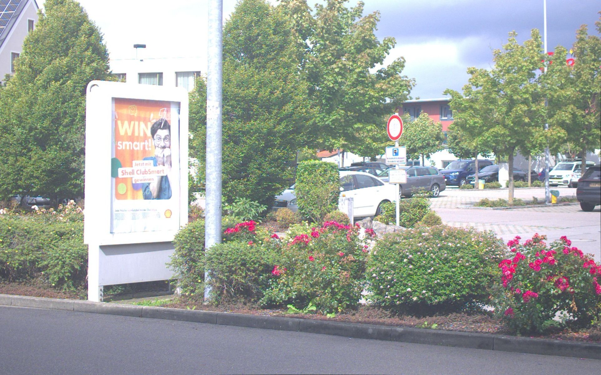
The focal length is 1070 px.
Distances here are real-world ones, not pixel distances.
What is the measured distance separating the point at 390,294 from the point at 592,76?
32.7 metres

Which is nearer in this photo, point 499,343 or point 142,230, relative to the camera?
point 499,343

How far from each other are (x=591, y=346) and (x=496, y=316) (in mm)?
1818

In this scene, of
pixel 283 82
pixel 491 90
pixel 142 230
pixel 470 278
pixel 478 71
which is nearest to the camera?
pixel 470 278

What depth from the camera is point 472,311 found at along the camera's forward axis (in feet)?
34.9

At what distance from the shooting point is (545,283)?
30.9 ft

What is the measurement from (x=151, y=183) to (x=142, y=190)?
16cm

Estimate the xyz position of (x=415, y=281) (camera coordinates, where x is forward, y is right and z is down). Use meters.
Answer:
(10.24, 1.12, 0.93)

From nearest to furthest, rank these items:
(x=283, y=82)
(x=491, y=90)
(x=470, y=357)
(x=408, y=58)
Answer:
(x=470, y=357)
(x=283, y=82)
(x=408, y=58)
(x=491, y=90)

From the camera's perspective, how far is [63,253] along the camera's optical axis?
45.2 feet

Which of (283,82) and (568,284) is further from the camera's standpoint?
(283,82)

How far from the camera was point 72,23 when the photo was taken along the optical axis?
32912mm

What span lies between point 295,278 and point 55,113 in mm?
21737

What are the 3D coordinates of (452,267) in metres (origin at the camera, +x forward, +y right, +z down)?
(10.16, 1.46, 0.79)

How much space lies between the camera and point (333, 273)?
10.8 meters

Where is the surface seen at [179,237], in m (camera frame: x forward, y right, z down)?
(13.80, -1.54, 0.68)

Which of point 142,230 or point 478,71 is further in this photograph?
point 478,71

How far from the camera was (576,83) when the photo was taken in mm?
42016

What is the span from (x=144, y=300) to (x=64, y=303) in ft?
5.09

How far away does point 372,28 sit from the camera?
31018 mm

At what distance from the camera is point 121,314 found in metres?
11.6

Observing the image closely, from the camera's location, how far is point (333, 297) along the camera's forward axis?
425 inches

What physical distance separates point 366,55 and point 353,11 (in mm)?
2133
